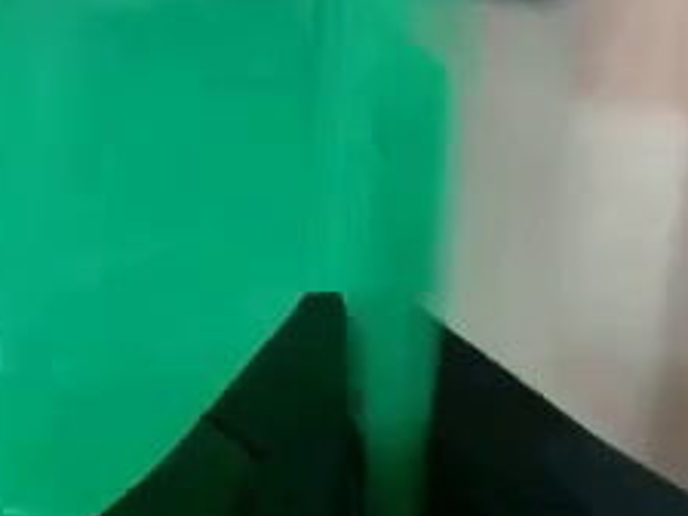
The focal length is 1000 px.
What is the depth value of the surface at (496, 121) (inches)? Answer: 10.6 inches
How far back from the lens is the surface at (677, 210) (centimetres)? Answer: 27.4 centimetres
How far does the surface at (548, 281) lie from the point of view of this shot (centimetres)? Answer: 27.0 centimetres
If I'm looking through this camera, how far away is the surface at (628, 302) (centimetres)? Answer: 27.1 centimetres
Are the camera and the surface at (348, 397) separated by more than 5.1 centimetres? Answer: yes
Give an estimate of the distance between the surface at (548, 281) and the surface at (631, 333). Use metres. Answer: 0.025 metres
